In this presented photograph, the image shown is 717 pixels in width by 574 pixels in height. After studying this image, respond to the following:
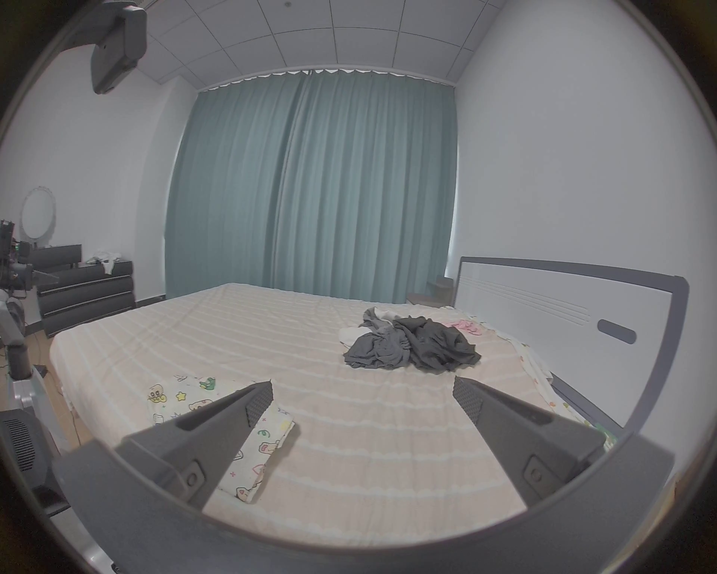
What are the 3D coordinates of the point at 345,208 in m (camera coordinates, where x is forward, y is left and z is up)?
(1.720, 0.118, 0.736)

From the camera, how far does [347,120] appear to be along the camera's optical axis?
156.7cm

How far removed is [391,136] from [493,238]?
1387 mm

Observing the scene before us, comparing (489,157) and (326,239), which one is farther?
(326,239)

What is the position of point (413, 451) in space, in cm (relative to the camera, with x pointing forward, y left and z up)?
(30.4, -11.0, -32.4)

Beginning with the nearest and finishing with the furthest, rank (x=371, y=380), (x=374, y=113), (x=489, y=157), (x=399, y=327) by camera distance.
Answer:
(x=371, y=380), (x=399, y=327), (x=489, y=157), (x=374, y=113)

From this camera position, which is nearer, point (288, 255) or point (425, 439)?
point (425, 439)

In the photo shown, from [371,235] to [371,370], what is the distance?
1.376 m

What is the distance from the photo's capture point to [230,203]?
1.720 m

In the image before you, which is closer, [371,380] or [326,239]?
[371,380]

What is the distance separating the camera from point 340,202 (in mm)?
1712

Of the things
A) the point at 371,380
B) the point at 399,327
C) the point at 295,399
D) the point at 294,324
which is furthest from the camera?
the point at 294,324

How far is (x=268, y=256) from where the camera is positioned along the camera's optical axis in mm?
1815

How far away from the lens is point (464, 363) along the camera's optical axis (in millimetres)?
559

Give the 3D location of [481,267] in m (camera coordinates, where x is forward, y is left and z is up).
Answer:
(1.180, -0.844, 0.136)

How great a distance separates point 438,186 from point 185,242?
9.435 ft

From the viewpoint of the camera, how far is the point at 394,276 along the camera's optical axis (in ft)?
5.999

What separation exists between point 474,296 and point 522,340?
0.550m

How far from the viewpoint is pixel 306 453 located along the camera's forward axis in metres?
0.283

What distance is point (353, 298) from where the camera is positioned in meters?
1.867

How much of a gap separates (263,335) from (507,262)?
50.61 inches

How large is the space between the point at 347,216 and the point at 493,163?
127.3 cm

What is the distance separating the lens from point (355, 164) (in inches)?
64.72
